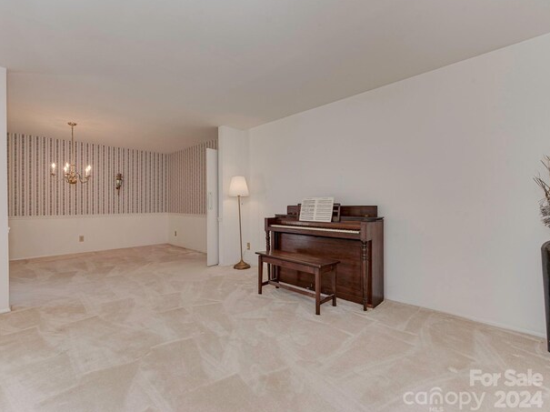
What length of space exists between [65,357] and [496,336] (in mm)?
3219

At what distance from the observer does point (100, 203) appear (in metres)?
6.35

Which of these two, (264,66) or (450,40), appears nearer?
(450,40)

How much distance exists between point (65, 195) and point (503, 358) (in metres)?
7.30

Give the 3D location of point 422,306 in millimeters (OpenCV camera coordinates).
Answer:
(1497, 1026, 2862)

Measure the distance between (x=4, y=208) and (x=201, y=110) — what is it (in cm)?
245

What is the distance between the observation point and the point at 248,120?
4.43m

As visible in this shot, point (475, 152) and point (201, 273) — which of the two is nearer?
point (475, 152)

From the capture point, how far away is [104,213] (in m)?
6.41

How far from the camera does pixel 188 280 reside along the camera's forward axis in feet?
12.5

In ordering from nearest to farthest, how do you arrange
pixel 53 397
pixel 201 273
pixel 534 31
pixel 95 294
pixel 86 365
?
pixel 53 397 → pixel 86 365 → pixel 534 31 → pixel 95 294 → pixel 201 273

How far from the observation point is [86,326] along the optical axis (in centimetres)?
239

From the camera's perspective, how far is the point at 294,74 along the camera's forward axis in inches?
112

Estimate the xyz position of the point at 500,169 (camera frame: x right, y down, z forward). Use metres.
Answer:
(1.94, -0.31, 2.43)

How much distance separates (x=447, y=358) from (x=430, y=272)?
40.8 inches

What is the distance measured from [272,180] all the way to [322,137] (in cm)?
113

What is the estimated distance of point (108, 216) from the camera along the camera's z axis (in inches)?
254

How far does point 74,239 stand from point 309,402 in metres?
6.32

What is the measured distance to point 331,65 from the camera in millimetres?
2660

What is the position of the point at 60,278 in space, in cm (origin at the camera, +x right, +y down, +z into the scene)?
(-303, 102, 392)

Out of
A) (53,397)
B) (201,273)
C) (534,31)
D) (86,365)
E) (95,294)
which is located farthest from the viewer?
(201,273)

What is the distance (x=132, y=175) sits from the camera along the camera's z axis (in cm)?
683

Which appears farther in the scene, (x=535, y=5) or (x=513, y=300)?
(x=513, y=300)
